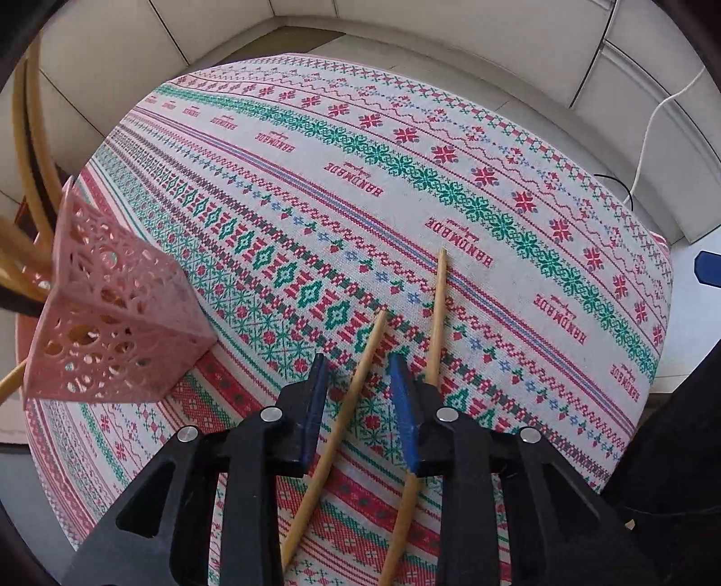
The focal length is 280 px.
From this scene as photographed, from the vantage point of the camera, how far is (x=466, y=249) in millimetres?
137

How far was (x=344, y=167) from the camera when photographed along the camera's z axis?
0.158 metres

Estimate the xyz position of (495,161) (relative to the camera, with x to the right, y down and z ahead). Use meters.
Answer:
(0.087, -0.086, 0.148)

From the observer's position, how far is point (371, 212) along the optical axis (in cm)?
14.8

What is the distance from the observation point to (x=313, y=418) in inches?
3.21

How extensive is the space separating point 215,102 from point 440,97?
0.217 m

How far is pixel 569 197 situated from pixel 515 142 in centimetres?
5.3

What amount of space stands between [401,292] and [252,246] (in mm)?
89

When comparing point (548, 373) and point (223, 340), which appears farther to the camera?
point (223, 340)

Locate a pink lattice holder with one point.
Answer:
(113, 325)

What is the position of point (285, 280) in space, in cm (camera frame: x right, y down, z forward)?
(-4.0, -0.8, 14.4)

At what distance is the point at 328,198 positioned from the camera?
0.504 feet

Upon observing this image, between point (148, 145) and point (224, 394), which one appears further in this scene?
point (148, 145)

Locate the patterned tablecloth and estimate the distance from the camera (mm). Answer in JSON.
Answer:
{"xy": [496, 189], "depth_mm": 143}

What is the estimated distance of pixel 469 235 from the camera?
0.139 m

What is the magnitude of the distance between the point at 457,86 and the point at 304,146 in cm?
60.8

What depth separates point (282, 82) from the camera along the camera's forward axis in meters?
0.195

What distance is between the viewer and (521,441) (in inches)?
2.52

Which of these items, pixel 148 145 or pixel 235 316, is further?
pixel 148 145
